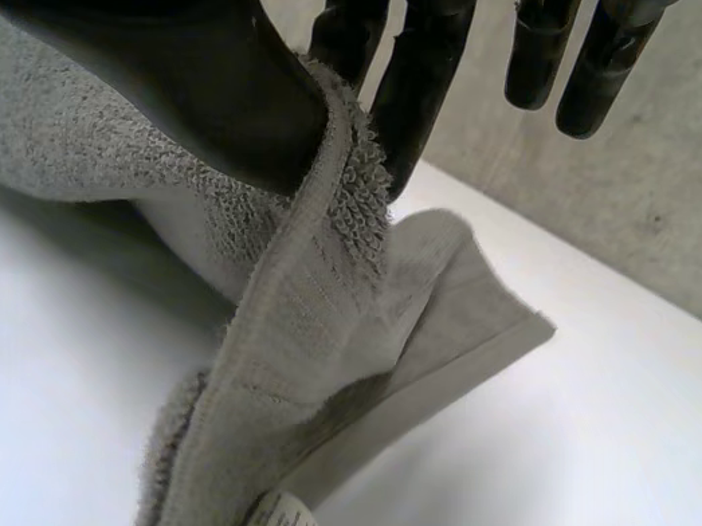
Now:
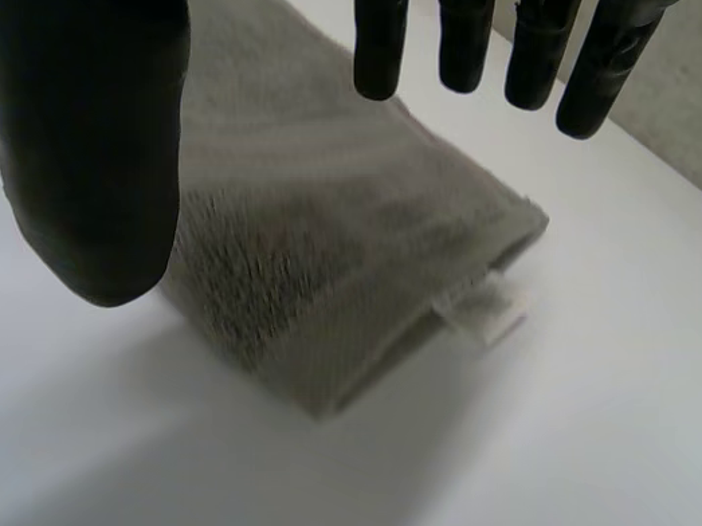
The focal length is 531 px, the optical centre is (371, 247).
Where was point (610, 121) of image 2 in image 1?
[667, 304]
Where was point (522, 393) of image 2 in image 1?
out of view
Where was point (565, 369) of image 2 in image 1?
out of view
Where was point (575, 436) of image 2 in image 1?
out of view
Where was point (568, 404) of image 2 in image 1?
out of view
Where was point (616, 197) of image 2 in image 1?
out of view
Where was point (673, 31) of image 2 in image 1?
out of view
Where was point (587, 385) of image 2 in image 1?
out of view
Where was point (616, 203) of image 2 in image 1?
out of view
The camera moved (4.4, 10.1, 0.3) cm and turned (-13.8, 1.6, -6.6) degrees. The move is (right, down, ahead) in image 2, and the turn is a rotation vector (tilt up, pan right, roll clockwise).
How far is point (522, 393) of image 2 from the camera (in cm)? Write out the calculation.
Match in image 1: out of view, so can't triangulate
Depth ≈ 31.4 cm
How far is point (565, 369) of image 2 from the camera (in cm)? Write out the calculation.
Match in image 1: out of view, so can't triangulate
Depth ≈ 33.6 cm
